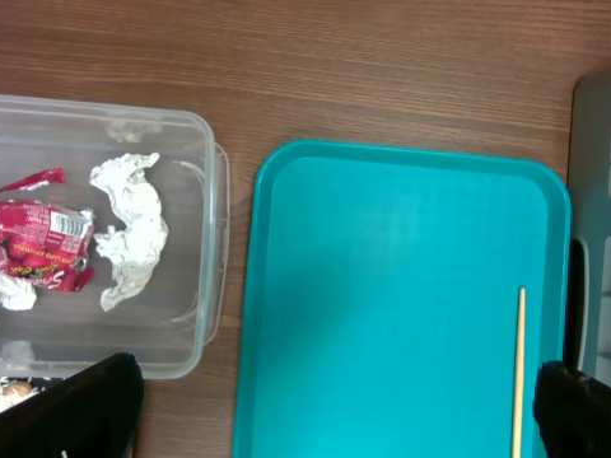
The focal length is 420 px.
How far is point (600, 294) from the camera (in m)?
0.36
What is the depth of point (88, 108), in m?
0.28
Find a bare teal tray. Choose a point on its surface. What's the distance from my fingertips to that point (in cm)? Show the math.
Where the fingertips would meet: at (336, 376), depth ≈ 9.5 cm
Bare teal tray: at (405, 235), depth ≈ 40.1 cm
Forward = object depth − fingertip depth = 40.1 − 9.5 = 30.6 cm
Right of the fingertips ≈ 6.4 cm
Down from the fingertips ≈ -2.9 cm
Total distance = √(forward² + right² + down²) = √(30.6² + 6.4² + (-2.9)²) = 31.4 cm
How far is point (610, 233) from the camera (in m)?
0.36
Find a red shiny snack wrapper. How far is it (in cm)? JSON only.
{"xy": [28, 235], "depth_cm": 34.7}
